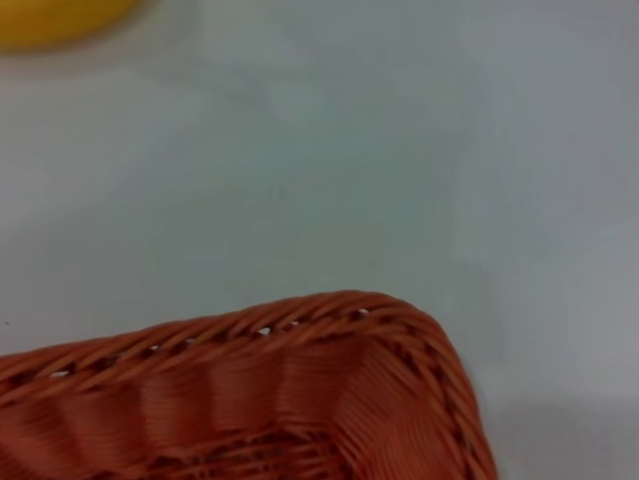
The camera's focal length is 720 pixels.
Measured from the camera, the point at (x=573, y=462) is 344mm away.
Straight-line distance, the point at (x=190, y=298) to the point at (x=56, y=334): 65mm.
The distance from the camera to the point at (x=88, y=327) is 343mm.
The point at (x=56, y=334) has a depth from the camera of 340mm.
The distance between the camera and the point at (x=577, y=366) comes out to 360mm.
